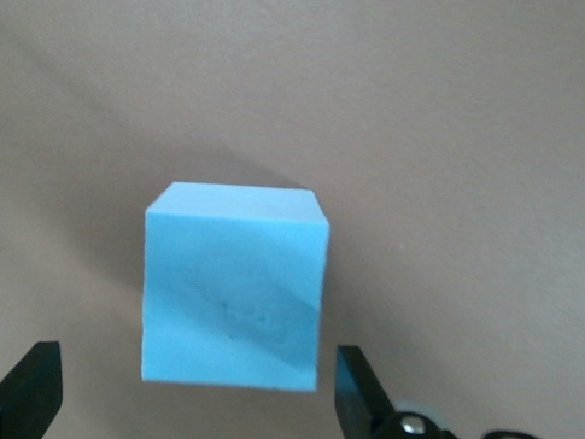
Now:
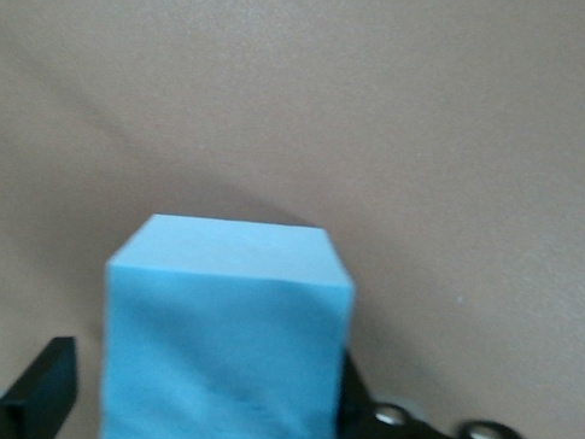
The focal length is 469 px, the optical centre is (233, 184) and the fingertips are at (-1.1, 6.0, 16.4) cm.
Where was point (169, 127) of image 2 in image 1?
[160, 107]
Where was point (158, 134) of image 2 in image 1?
[151, 113]
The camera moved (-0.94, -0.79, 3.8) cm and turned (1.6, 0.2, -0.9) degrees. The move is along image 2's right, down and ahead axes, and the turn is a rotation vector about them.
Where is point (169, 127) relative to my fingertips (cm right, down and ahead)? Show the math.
Match in image 1: (160, 107)
Lens distortion: small
Without the rotation = (160, 107) rotated by (-1.6, -0.2, 0.9) degrees = (160, 119)
Shift in x = 160 - 169 = -9 px, too small to triangulate
Depth ≈ 16.6 cm
Right of the camera = (x - centre x) × depth / focal length = (169 - 233) × 16.6 / 469 = -2.3 cm
Down from the camera = (y - centre y) × depth / focal length = (127 - 184) × 16.6 / 469 = -2.0 cm
Offset = (right, down, depth) - fingertips = (-2.3, -2.0, 16.6) - (-1.1, 6.0, 16.4) = (-1.2, -8.0, 0.2) cm
Between the fingers? no
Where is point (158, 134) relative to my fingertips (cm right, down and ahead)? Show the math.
Match in image 1: (151, 113)
Lens distortion: small
Without the rotation = (151, 113) rotated by (-1.6, -0.2, 0.9) degrees = (151, 125)
Shift in y = 125 - 134 = -9 px, too small to triangulate
Depth ≈ 16.7 cm
Right of the camera = (x - centre x) × depth / focal length = (158 - 233) × 16.7 / 469 = -2.7 cm
Down from the camera = (y - centre y) × depth / focal length = (134 - 184) × 16.7 / 469 = -1.8 cm
Offset = (right, down, depth) - fingertips = (-2.7, -1.8, 16.7) - (-1.1, 6.0, 16.4) = (-1.6, -7.8, 0.3) cm
Between the fingers? no
